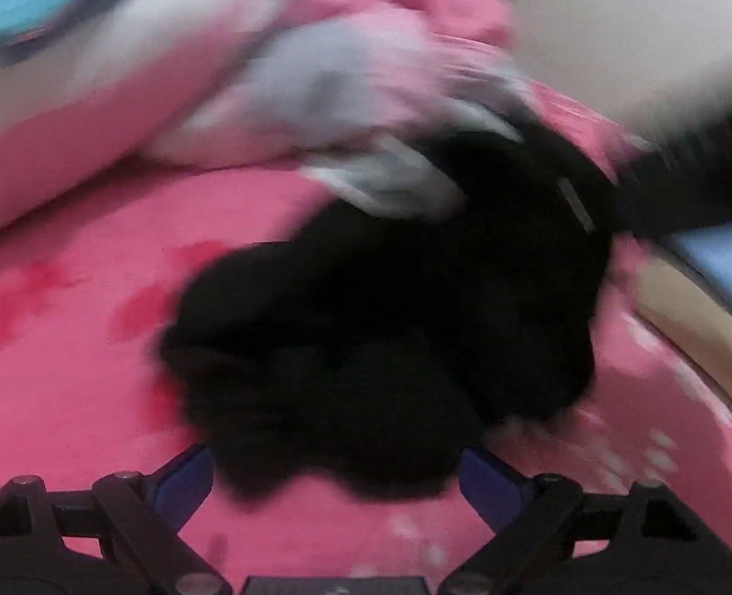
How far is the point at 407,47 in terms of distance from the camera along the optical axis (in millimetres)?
404

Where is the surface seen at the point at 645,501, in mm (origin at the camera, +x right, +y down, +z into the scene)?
(61, 41, 78)

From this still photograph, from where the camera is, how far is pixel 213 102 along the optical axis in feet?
1.276

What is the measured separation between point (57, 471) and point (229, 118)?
332 millimetres

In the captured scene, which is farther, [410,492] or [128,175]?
[128,175]

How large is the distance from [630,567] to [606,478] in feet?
0.600

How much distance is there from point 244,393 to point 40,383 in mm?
160

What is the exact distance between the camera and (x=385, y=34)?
1.318 ft

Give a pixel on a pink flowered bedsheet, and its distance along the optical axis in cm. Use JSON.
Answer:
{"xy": [23, 415], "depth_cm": 22.1}

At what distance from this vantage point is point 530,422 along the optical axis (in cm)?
23.4

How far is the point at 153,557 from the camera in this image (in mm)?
60

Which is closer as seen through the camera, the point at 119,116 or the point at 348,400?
the point at 348,400

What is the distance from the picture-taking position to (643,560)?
0.057 m

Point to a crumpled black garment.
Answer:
(393,316)

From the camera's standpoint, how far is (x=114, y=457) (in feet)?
0.690

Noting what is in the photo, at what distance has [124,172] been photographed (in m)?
0.424

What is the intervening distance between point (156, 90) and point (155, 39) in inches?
1.87

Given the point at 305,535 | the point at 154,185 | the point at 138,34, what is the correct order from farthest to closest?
the point at 154,185, the point at 138,34, the point at 305,535

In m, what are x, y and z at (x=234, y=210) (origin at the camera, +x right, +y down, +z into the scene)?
(-0.114, -0.078, 0.387)
